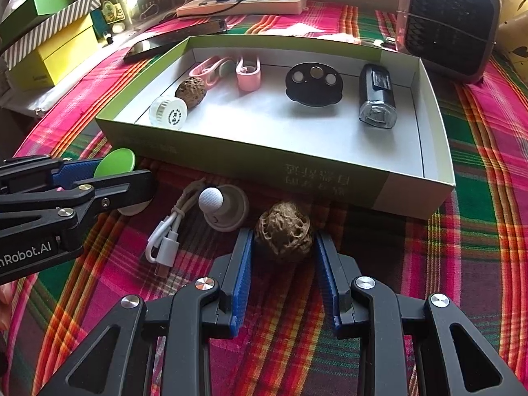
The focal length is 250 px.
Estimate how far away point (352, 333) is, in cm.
6.5
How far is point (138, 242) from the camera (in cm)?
13.0
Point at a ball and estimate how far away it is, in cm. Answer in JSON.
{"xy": [210, 200], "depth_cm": 11.3}
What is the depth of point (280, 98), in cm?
20.4
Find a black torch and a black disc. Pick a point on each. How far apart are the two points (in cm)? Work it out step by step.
Black torch: pixel (377, 95), depth: about 17.0 cm
Black disc: pixel (314, 85), depth: about 18.9 cm
Gap in the image plane: about 4.6 cm
Depth gap = 18.9 - 17.0 = 1.9 cm
Distance = sqrt(gap in the image plane^2 + depth gap^2) = sqrt(4.6^2 + 1.9^2) = 5.0 cm
